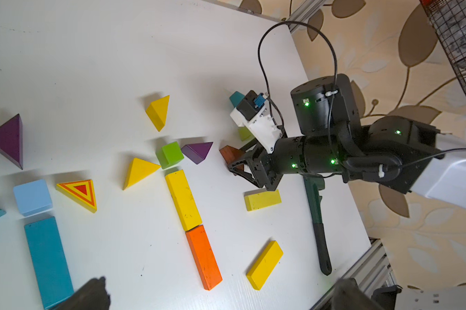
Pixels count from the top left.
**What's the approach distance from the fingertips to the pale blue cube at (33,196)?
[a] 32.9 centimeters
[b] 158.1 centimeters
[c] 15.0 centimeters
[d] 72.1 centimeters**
[c] 15.0 centimeters

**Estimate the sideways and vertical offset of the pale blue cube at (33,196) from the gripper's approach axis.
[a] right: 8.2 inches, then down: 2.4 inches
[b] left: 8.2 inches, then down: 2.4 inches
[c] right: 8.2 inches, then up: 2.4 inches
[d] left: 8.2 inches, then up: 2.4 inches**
[b] left: 8.2 inches, then down: 2.4 inches

